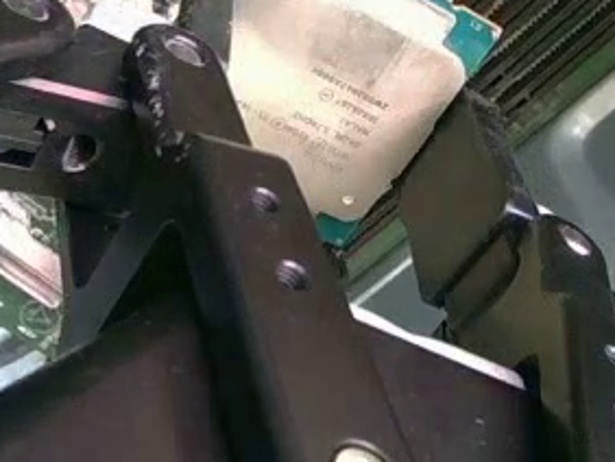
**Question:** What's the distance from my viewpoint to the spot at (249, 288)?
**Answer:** Depth: 7.5 cm.

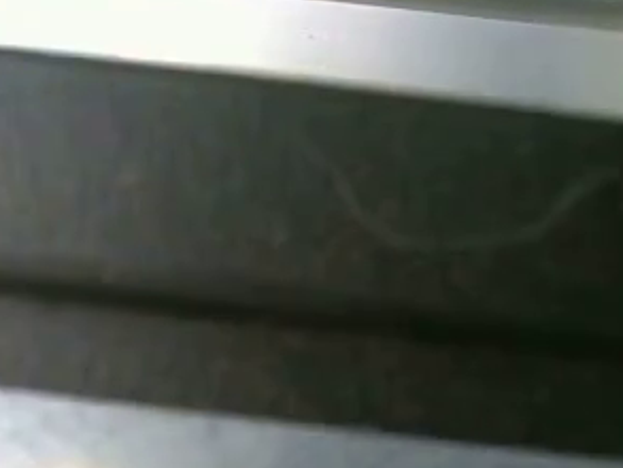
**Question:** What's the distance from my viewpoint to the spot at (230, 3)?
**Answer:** Depth: 21.5 cm.

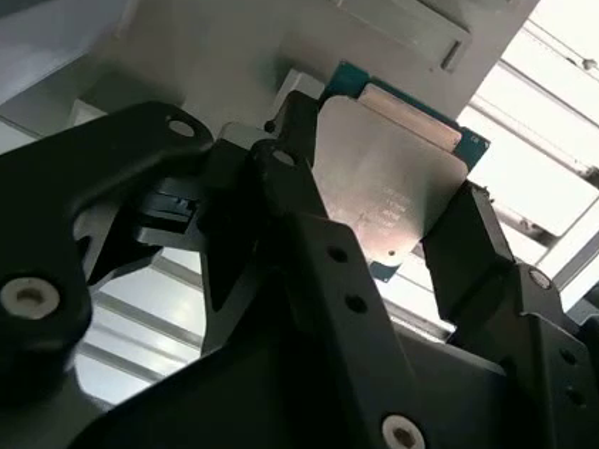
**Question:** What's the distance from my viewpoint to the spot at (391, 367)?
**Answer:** Depth: 7.1 cm.

